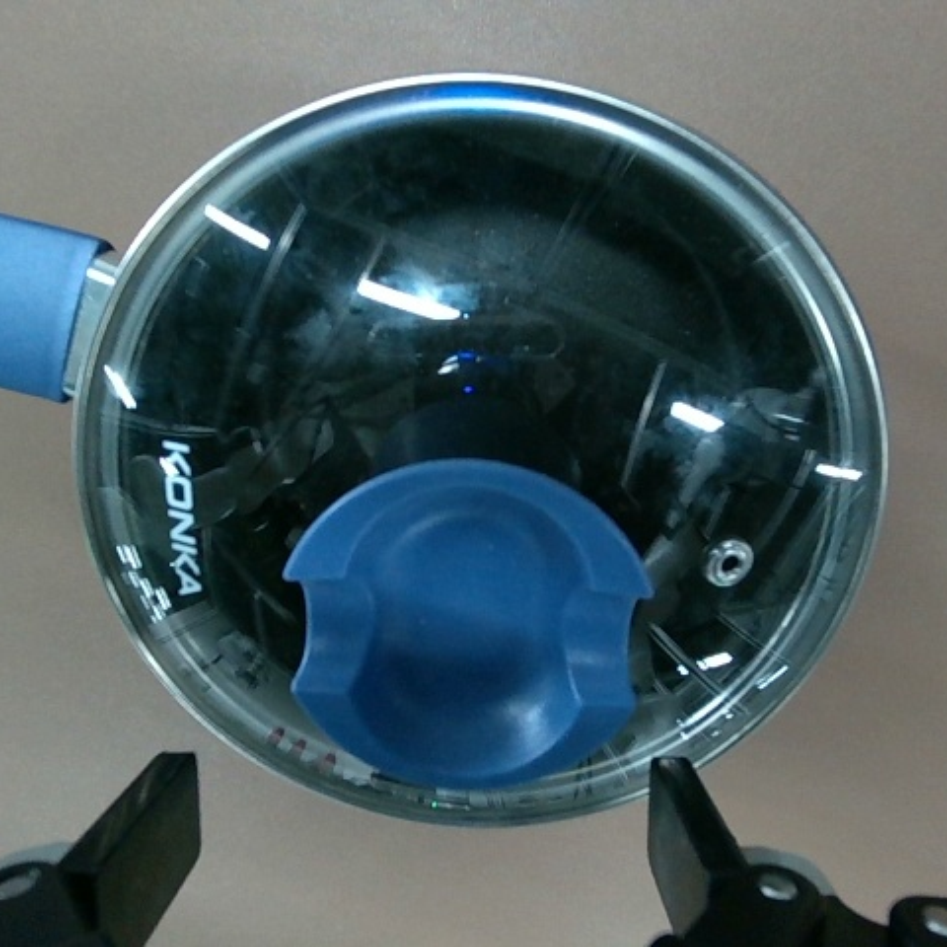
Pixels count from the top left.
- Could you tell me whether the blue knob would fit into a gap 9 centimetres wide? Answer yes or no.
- yes
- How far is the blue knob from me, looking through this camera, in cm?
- about 12.4 centimetres
